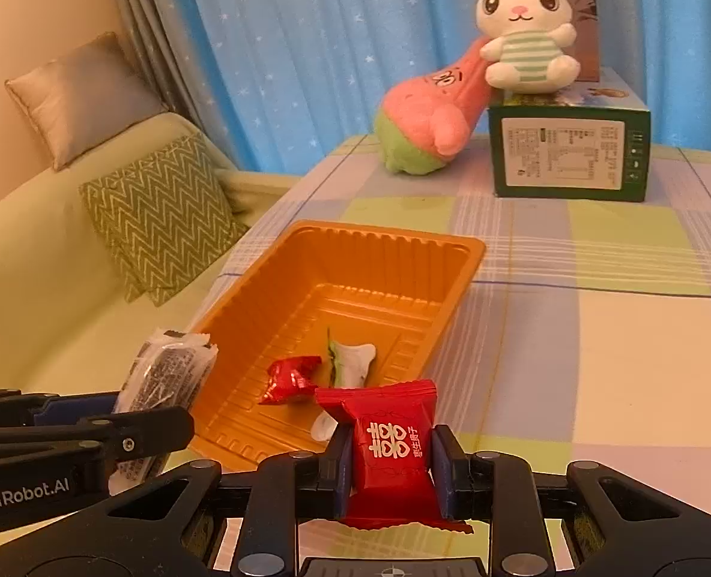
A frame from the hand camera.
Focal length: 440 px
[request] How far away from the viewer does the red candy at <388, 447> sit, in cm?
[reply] I'd say 12.6 cm.
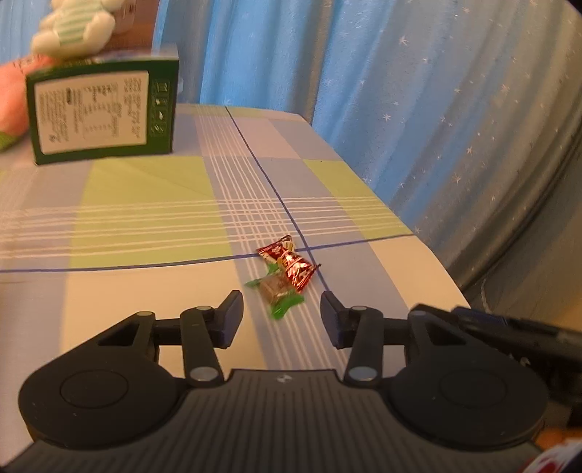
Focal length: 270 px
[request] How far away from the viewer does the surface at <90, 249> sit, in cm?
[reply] I'd say 19.0 cm.
